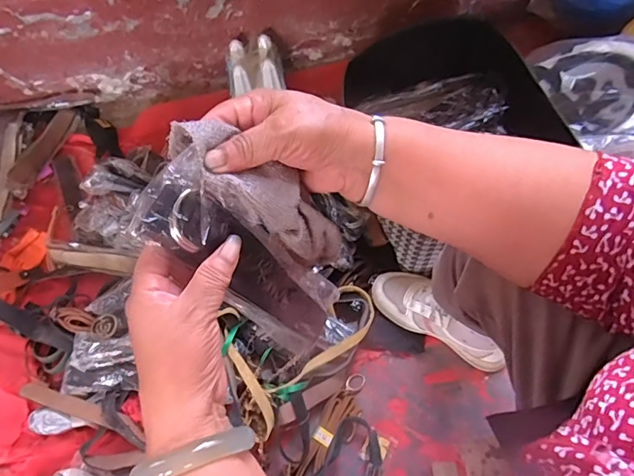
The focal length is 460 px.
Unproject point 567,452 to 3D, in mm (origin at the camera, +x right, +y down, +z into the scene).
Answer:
(127, 109, 248)

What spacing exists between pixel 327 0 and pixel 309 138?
2.688 feet

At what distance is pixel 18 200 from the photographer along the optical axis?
93.8 cm

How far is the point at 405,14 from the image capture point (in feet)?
3.48

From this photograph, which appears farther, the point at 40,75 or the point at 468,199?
the point at 40,75

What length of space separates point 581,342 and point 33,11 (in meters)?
1.04

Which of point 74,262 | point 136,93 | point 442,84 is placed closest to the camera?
point 74,262

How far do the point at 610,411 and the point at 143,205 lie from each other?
292 mm

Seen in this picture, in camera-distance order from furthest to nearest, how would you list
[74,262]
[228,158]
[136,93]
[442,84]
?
[136,93] → [442,84] → [74,262] → [228,158]

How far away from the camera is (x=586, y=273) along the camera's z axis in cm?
32.6

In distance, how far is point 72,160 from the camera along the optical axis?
1.02 meters

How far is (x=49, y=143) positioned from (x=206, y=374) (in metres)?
0.97

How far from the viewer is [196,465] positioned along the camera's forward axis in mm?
254

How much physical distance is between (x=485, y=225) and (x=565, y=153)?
2.95 inches

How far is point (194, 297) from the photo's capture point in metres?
0.28

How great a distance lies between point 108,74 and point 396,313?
2.734 ft

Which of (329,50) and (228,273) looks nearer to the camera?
(228,273)

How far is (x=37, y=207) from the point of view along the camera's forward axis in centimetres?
98.8

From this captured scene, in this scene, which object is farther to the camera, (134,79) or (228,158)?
(134,79)

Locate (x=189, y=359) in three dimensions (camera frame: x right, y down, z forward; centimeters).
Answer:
(-7.4, 7.0, 26.2)

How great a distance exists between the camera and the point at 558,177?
31.9 cm

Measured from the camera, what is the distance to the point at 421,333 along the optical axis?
0.83 meters

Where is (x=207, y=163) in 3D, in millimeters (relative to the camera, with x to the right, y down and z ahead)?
(-70, -47, 291)
